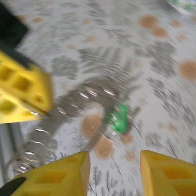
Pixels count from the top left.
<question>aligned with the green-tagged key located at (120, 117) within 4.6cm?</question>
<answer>No.</answer>
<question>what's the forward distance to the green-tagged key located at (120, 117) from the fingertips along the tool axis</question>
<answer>Counting only the direction the gripper points, the green-tagged key located at (120, 117) is ahead of the jaw tips by 0.146m.</answer>
